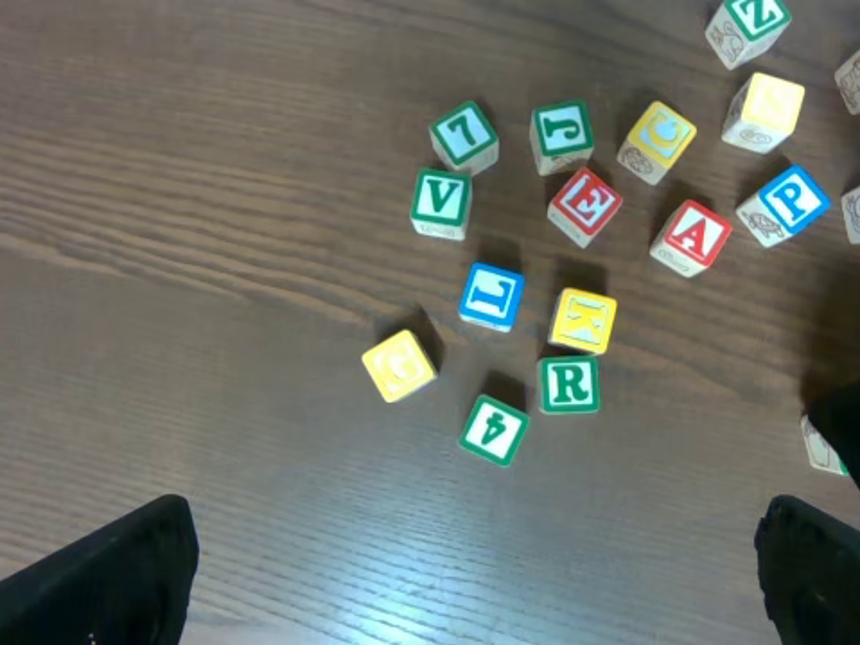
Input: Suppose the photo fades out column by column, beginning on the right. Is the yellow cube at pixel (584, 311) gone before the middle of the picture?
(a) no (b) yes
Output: (b)
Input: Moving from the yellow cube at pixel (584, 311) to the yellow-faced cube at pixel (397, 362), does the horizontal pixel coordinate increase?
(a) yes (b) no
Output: (b)
